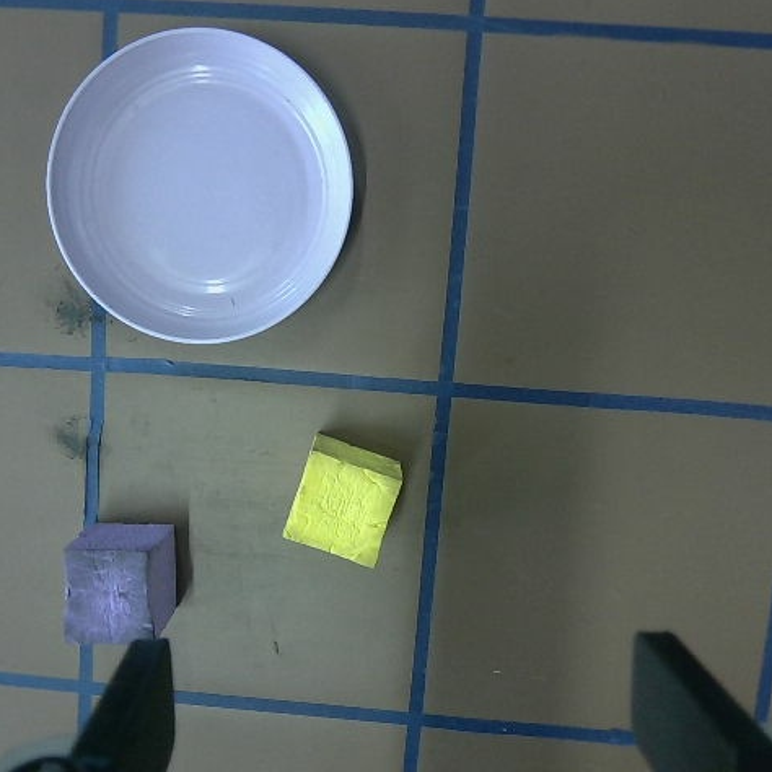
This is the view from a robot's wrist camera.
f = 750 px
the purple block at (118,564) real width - 7.2 cm.
